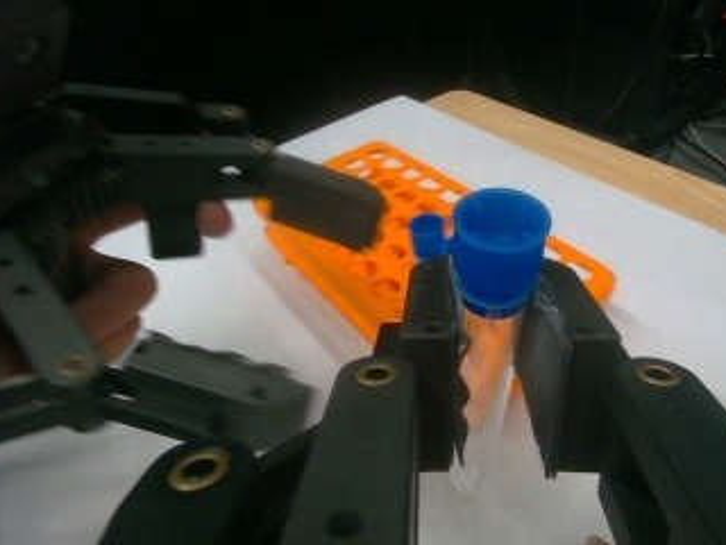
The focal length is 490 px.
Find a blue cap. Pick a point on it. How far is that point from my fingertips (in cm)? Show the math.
Where the fingertips would meet: at (477, 309), depth: about 11.2 cm
Blue cap: at (502, 219), depth: about 7.5 cm
Ahead = object depth - fingertip depth = 7.5 - 11.2 = -3.7 cm
Right of the fingertips: about 0.1 cm
Down from the fingertips: about -1.6 cm
Total distance = sqrt(ahead^2 + right^2 + down^2) = sqrt((-3.7)^2 + 0.1^2 + (-1.6)^2) = 4.0 cm
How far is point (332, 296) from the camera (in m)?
0.32
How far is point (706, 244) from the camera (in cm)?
37.0
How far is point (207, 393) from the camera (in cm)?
11.3
